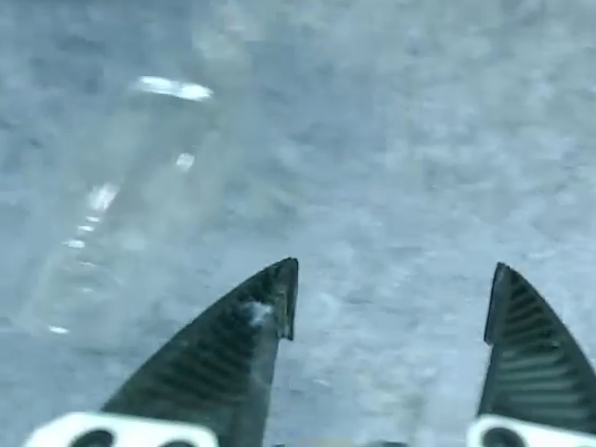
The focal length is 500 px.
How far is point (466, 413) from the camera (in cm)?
19.3
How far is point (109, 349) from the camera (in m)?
0.188
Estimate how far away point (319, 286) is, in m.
0.178
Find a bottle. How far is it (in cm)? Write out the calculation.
Pixel: (132, 173)
Edge pixels: (51, 192), (195, 229)
Apparent size = sqrt((195 - 51)**2 + (229 - 192)**2) = 149 px
True size ~ 5.0 cm
Depth = focal length * true size / apparent size = 500 * 5.0 / 149 = 16.8 cm
